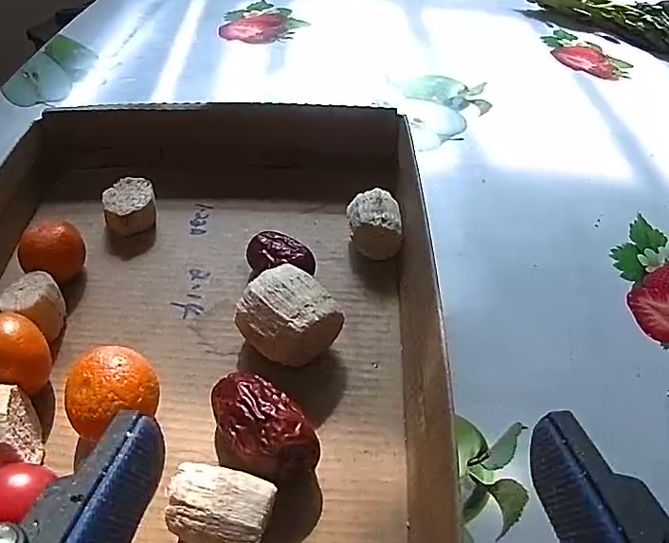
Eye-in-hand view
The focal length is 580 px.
Depth ordering question: the spot at column 609, row 386 in front of the spot at column 642, row 248 relative to the camera?
Answer: Yes
If I'm looking through this camera, how far away is the spot at column 555, row 348? In cm, please.
Answer: Looks like 23 cm.
Could you estimate how far the spot at column 397, row 399 is from the camera? In cm, please.
Answer: I'd say 21 cm.
Give me the range from the camera to the spot at column 589, row 363. In cm, please.
Answer: Somewhere near 23 cm.
What is the direct line distance between the spot at column 589, row 363 and the spot at column 642, row 248? In cm, please.
Answer: They're about 9 cm apart.
I want the depth gap: how far behind the spot at column 559, row 127 is the spot at column 492, row 57? In cm, please.
Answer: 6 cm behind.
